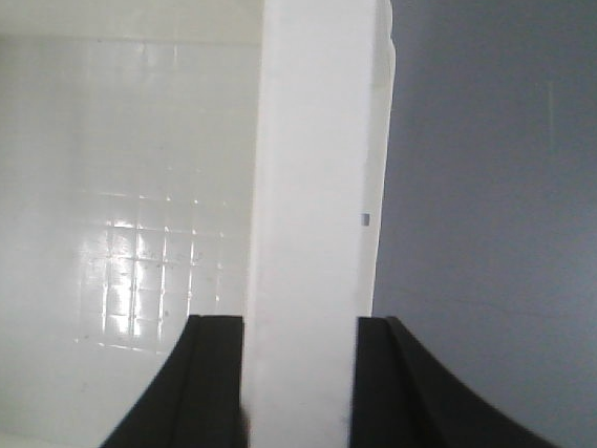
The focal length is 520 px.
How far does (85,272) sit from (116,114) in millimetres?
106

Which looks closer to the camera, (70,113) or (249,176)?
(70,113)

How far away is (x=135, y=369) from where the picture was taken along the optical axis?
416mm

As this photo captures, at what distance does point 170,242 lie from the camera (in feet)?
1.198

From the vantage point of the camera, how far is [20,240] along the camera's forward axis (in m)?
0.345

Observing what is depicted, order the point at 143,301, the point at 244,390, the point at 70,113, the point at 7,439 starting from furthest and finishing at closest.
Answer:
the point at 7,439
the point at 143,301
the point at 70,113
the point at 244,390

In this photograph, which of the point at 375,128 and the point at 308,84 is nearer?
the point at 308,84

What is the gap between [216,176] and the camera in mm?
366

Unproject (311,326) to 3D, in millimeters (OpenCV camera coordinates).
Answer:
(2, 17, 86)

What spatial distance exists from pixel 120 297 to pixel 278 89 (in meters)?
0.319

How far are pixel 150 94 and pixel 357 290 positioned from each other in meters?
0.241

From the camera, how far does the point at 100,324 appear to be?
1.143 feet

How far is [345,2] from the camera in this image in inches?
3.41

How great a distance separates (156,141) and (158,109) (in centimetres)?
1.8

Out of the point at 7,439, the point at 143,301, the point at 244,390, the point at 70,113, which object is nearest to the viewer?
the point at 244,390

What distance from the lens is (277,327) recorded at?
0.281 ft

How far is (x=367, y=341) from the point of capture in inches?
4.09

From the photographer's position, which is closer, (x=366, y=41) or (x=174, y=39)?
(x=366, y=41)

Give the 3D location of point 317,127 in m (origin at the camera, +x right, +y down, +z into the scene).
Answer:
(0.003, -0.016, 0.087)

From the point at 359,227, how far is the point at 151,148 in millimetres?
237

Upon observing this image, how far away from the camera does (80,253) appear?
324 millimetres

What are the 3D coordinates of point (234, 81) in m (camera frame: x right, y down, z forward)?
(-0.044, -0.097, 0.351)
